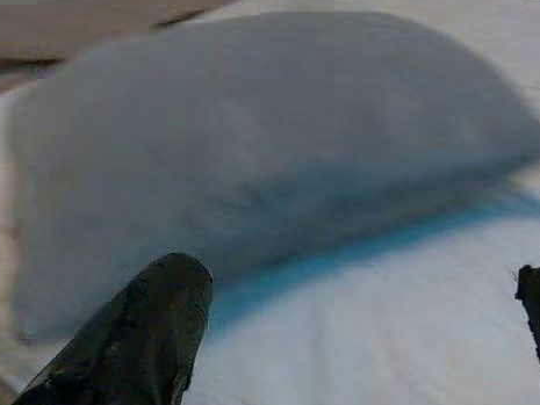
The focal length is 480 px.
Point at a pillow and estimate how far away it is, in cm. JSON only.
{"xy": [245, 144], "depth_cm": 28.3}
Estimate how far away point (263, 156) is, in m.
0.283
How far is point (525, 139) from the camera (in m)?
0.360
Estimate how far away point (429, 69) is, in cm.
35.7
